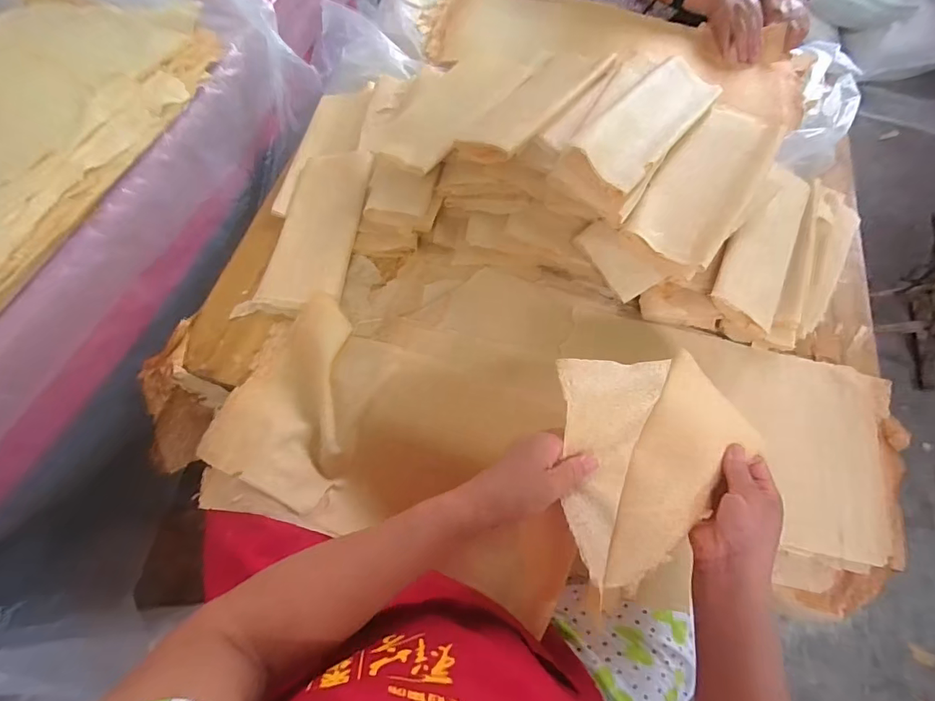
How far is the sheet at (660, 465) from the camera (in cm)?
42.8
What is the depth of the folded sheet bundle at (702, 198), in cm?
60.9
